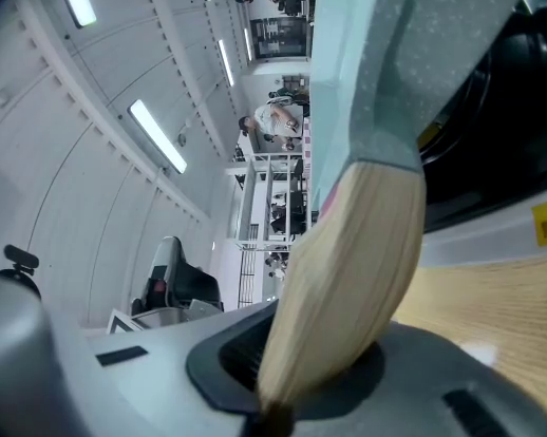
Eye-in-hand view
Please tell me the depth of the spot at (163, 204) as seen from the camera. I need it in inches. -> around 94.6 in
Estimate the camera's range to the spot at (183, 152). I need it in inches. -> around 111.5 in
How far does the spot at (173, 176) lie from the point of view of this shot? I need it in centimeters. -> around 261.3 cm
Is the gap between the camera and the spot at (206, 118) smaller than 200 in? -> yes
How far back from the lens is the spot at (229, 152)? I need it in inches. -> around 192.7 in
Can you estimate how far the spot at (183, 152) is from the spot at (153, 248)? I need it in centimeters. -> around 186.0 cm
